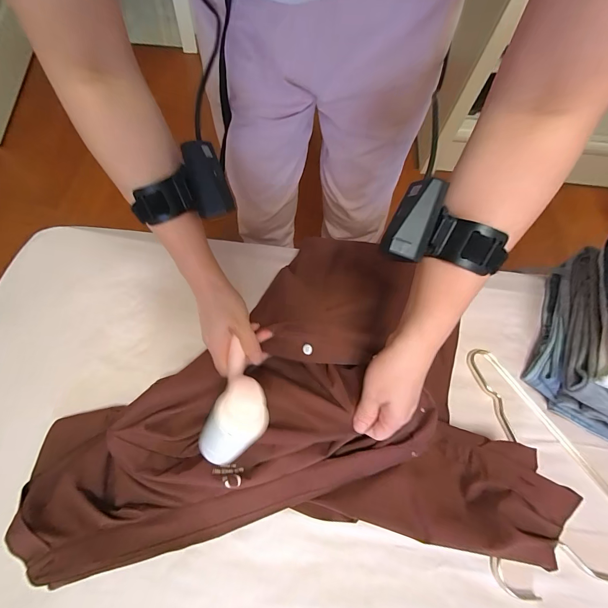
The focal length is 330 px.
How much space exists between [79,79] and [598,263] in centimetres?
64.6

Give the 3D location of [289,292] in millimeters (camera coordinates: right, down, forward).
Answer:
(-24, -14, 457)

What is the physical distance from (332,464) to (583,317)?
1.265 ft

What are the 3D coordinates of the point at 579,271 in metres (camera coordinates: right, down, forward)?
(0.395, -0.046, 0.526)

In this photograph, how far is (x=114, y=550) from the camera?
1.019 feet

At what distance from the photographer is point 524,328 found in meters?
0.532

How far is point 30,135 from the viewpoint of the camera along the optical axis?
1.274 meters

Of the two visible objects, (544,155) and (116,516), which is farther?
(116,516)

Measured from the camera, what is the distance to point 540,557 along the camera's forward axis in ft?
1.124

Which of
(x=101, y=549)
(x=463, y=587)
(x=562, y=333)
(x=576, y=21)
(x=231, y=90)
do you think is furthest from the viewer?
(x=562, y=333)

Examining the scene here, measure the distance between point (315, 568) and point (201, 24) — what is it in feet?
2.187

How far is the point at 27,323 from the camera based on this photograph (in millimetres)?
441

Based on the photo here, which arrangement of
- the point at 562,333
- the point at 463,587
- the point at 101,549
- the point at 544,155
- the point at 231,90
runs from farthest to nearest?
1. the point at 562,333
2. the point at 231,90
3. the point at 463,587
4. the point at 101,549
5. the point at 544,155

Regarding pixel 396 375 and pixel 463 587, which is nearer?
pixel 396 375

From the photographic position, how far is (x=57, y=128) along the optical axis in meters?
1.355

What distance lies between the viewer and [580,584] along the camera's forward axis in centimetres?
38.9

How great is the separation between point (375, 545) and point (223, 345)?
29.0cm

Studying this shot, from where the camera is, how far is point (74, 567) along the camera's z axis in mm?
293

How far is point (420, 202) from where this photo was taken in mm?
286

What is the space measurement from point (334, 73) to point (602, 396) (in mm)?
502

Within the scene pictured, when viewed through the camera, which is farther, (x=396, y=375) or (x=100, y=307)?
(x=100, y=307)

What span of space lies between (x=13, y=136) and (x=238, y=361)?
157.1cm

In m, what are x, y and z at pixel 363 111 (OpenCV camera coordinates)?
(0.075, -0.258, 0.459)
